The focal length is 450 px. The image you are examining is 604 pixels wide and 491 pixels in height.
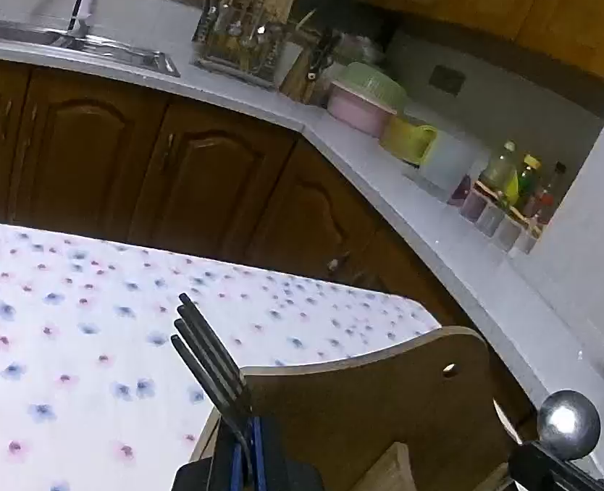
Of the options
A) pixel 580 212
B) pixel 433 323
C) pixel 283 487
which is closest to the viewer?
pixel 283 487

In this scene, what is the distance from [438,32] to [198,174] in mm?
1009

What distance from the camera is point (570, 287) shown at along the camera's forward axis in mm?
773

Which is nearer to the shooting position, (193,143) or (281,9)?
(193,143)

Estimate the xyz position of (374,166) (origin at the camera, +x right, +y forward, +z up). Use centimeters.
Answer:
(17.7, 106.3, 19.2)

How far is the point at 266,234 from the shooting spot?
1.26 m

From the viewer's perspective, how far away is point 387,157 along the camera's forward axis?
130.7 cm

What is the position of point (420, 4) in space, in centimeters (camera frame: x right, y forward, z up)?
(39.8, 125.9, 78.3)

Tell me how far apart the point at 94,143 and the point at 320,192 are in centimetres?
56.9

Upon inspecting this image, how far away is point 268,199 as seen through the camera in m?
1.28

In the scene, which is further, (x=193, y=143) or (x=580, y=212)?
(x=193, y=143)

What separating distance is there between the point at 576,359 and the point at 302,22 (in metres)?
1.30

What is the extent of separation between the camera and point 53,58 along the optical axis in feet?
2.80

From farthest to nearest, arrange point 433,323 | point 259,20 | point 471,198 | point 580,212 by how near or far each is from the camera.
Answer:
point 259,20 > point 471,198 > point 580,212 > point 433,323

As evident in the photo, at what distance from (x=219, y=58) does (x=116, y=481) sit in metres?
1.40

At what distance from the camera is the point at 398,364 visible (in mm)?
143

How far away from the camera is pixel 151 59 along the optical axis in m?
1.22

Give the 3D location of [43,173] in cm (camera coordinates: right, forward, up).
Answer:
(-64.6, 99.3, 20.5)

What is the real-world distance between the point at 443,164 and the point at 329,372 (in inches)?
40.93

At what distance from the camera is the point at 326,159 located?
3.488 ft

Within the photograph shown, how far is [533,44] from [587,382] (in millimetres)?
751

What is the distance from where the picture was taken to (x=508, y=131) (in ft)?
4.09

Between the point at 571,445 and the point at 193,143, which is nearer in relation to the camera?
the point at 571,445
